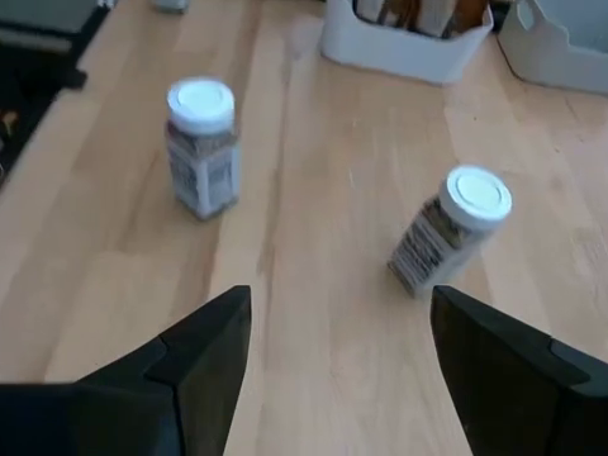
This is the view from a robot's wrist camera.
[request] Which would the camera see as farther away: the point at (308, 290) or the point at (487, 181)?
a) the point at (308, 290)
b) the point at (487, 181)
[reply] a)
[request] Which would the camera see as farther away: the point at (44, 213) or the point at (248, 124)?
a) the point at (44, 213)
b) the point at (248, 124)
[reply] b)
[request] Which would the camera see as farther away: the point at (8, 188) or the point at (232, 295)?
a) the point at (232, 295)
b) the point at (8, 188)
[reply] b)
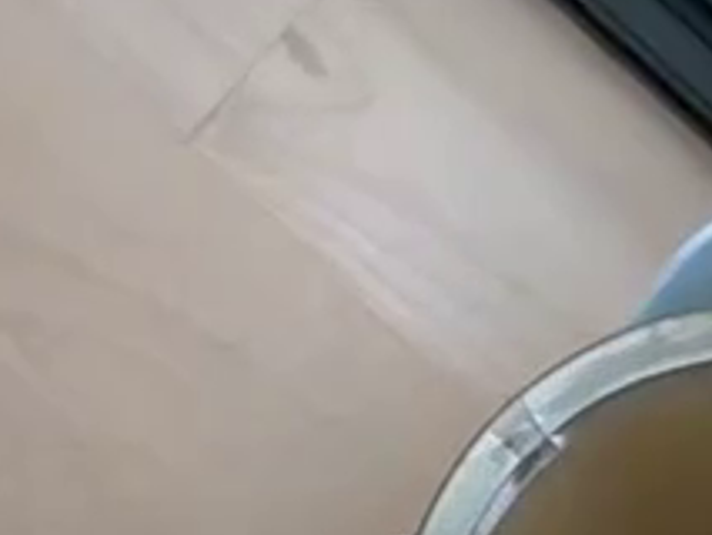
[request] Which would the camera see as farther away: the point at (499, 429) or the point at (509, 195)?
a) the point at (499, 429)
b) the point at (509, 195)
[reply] b)
